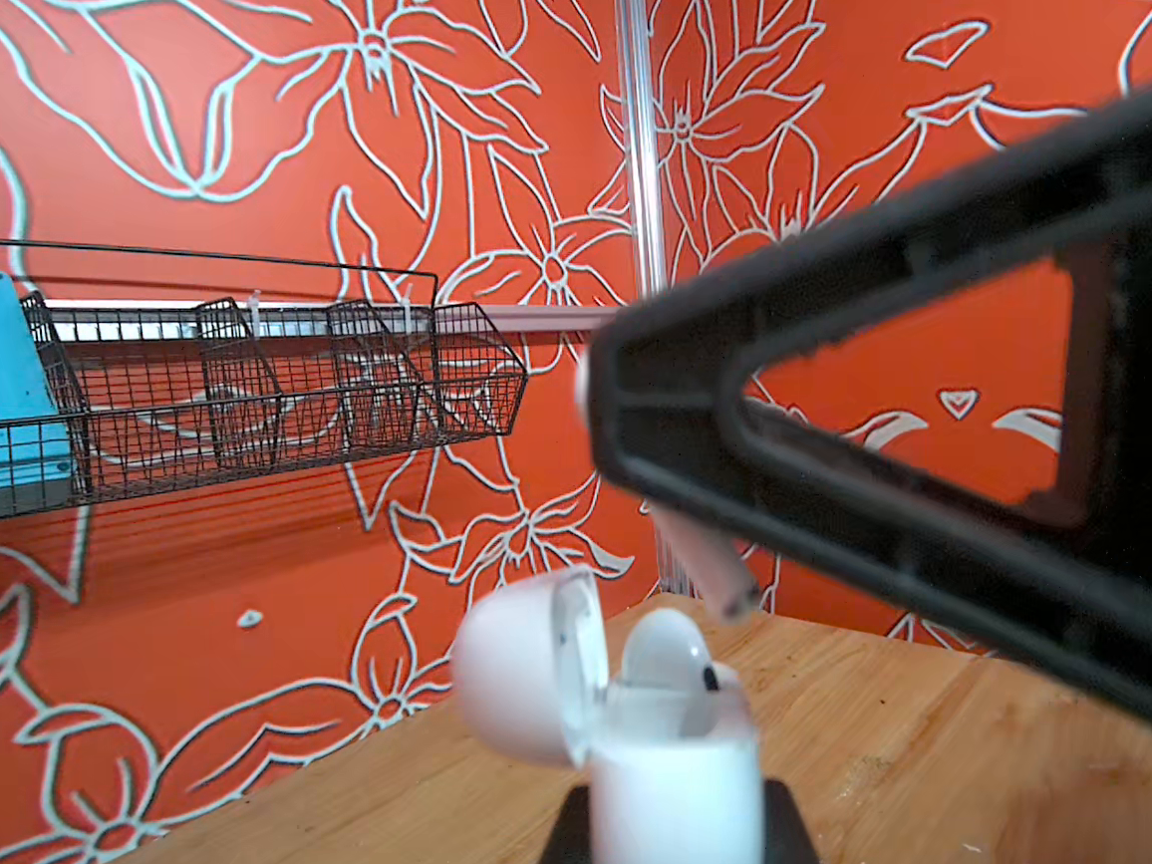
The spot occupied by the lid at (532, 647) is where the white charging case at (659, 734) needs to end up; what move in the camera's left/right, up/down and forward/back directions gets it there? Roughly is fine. left 16 millimetres, up 9 millimetres and forward 3 millimetres
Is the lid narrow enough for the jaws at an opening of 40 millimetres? yes
